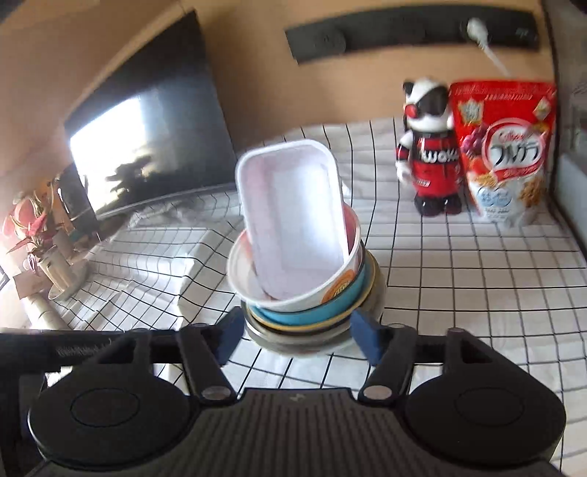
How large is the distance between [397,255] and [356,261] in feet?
0.583

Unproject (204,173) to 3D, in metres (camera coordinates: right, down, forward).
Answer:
(-0.209, -0.166, 0.580)

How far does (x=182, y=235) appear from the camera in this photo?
1.885 ft

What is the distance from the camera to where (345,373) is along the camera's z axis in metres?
0.282

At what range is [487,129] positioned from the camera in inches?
12.50

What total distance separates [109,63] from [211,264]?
78.9 cm

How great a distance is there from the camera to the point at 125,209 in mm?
778

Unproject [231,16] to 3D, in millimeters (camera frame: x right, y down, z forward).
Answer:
(-146, -511, 432)

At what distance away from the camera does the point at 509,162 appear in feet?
1.052

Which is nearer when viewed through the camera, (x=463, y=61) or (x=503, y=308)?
(x=503, y=308)

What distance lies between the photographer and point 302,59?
45.6 cm

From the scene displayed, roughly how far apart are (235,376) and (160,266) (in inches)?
13.24

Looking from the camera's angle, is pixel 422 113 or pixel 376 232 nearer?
pixel 422 113

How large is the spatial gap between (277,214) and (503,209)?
0.365 meters

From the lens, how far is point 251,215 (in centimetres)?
31.2

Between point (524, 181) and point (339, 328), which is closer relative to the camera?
point (339, 328)

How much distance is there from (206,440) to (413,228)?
470 mm

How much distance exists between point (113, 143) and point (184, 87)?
35.0 centimetres

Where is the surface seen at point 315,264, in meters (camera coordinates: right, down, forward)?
(0.023, 0.021, 0.340)

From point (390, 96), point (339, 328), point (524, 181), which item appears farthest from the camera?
point (390, 96)

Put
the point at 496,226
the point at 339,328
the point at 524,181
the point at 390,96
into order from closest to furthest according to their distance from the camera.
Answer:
the point at 339,328 → the point at 524,181 → the point at 496,226 → the point at 390,96

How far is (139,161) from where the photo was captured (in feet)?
2.086

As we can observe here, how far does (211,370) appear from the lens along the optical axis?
0.213ft
